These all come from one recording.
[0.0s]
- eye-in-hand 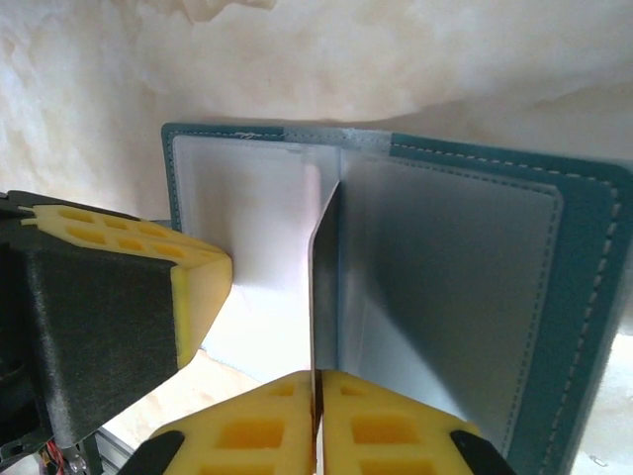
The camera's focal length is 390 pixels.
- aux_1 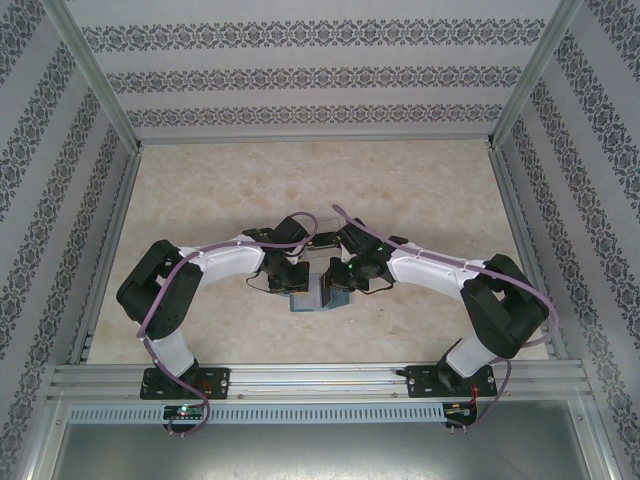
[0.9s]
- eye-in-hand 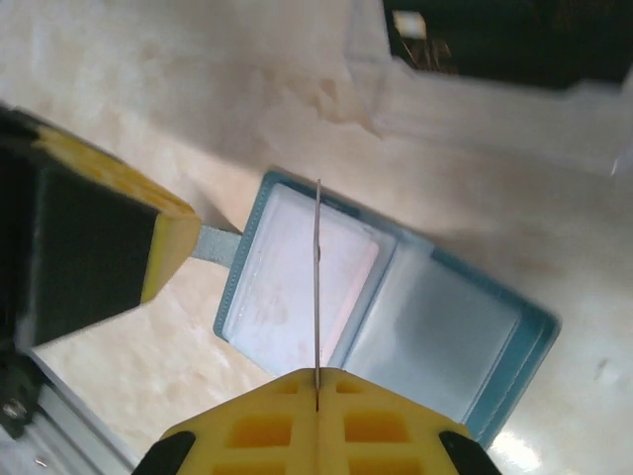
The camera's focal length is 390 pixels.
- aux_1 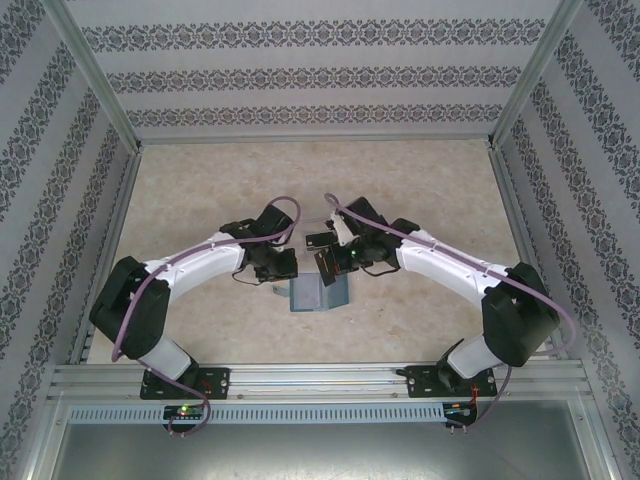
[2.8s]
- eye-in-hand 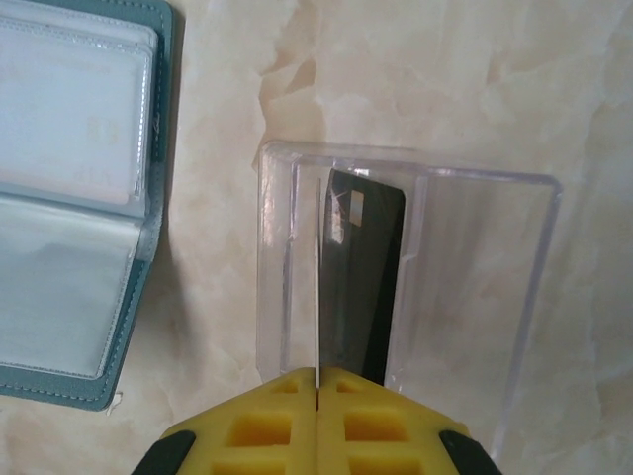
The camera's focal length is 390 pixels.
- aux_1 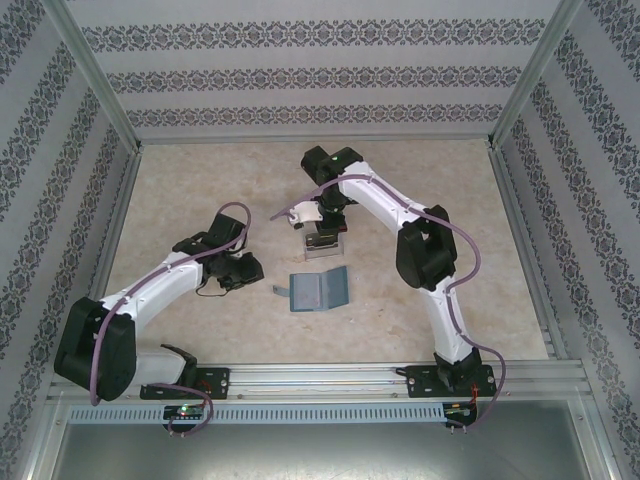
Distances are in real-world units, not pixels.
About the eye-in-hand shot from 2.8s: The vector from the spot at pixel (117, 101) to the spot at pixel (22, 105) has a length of 0.036 meters.
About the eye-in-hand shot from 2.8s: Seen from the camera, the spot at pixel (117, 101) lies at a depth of 0.141 meters.
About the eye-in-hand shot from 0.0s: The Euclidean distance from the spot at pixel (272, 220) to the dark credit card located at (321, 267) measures 0.036 meters.
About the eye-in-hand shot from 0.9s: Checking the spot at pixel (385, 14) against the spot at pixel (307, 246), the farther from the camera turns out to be the spot at pixel (307, 246).
